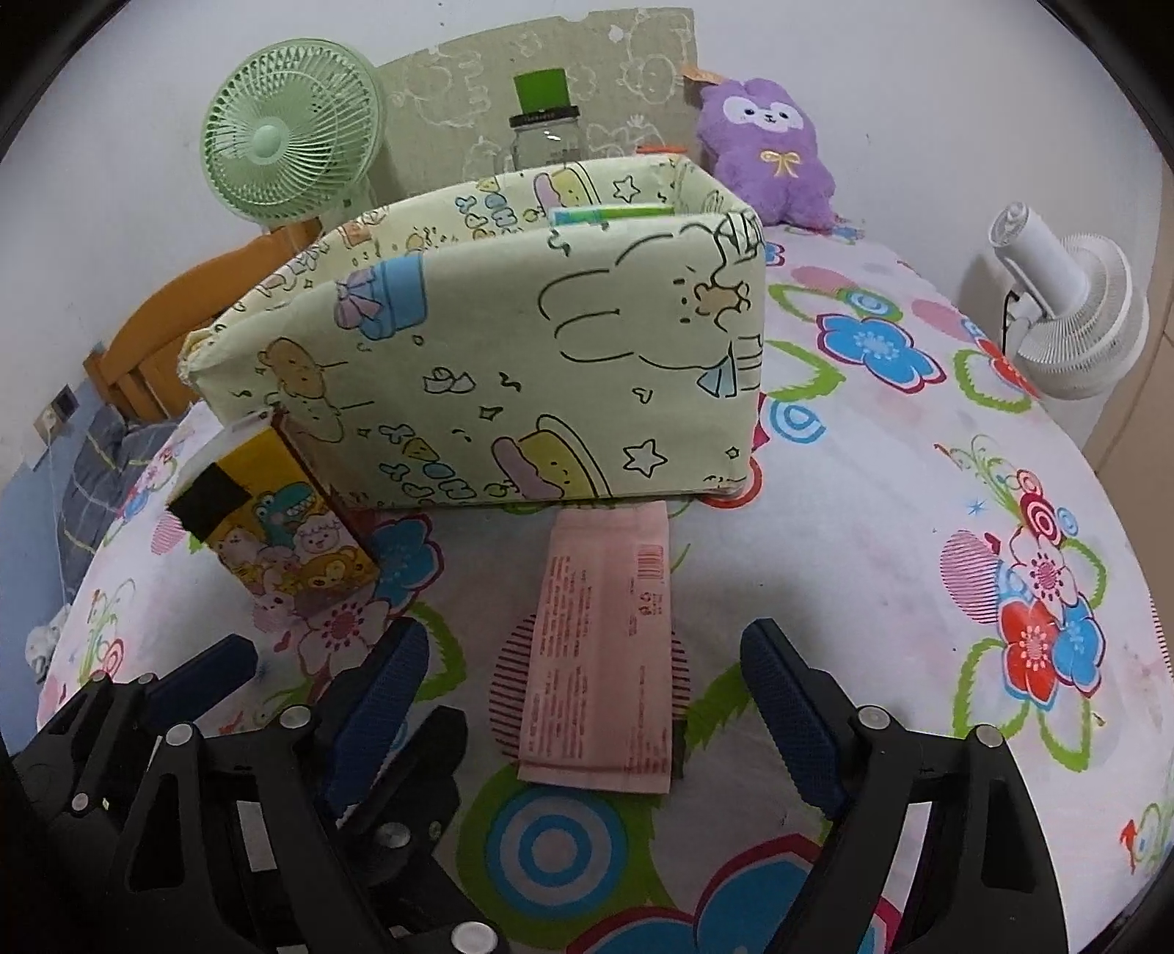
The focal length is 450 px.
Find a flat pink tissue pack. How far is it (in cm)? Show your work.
Pixel: (606, 646)
Opposite edges: (533, 642), (671, 648)
Size in the image = √((671 − 533)² + (648 − 642)²) = 138 px
Actual size ≈ 3.8 cm
Depth = focal length × actual size / size in the image = 450 × 3.8 / 138 = 12.4 cm
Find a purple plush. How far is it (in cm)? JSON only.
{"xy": [767, 144], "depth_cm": 32.1}
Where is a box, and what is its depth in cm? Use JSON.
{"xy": [514, 353], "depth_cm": 11.3}
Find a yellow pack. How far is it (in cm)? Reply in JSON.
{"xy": [276, 514], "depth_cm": 12.0}
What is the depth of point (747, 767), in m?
0.098
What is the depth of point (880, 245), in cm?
33.2
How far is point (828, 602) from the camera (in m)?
0.123
